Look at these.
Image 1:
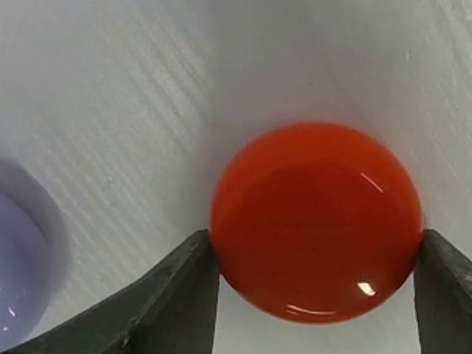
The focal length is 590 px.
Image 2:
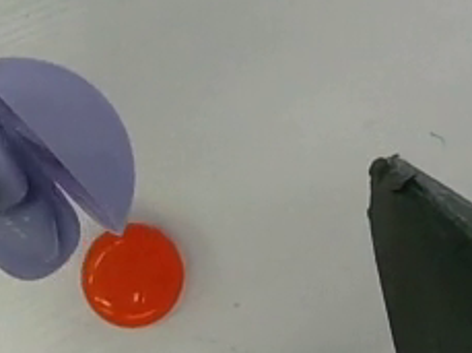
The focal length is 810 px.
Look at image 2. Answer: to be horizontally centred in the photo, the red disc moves right.
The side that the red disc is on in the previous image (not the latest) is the right.
